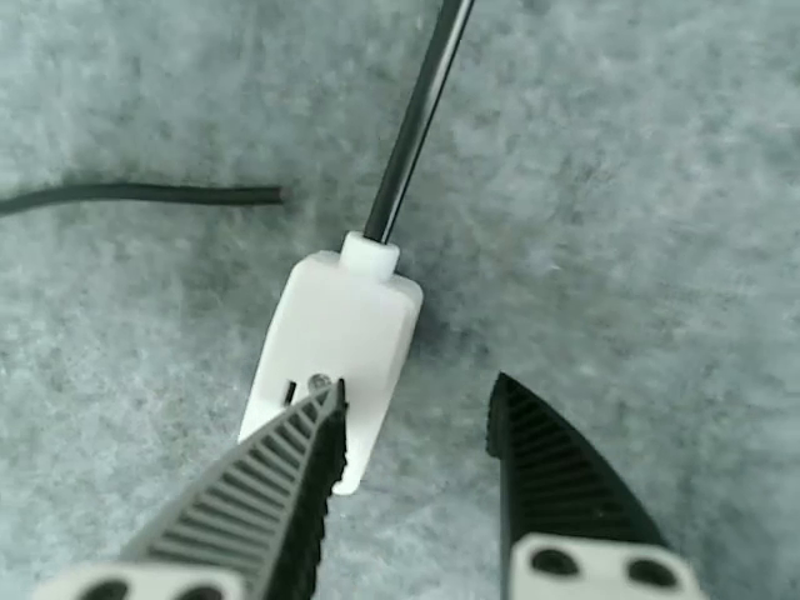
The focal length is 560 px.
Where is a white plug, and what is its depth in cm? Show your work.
Pixel: (345, 318)
Endpoints: (268, 334), (396, 380)
Apparent size = √((396 − 268)² + (380 − 334)²) = 136 px
Real size ≈ 3.0 cm
Distance = focal length × real size / apparent size = 560 × 3.0 / 136 = 12.4 cm
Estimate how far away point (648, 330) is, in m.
0.131
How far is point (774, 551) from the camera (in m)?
0.142
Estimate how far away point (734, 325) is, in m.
0.128
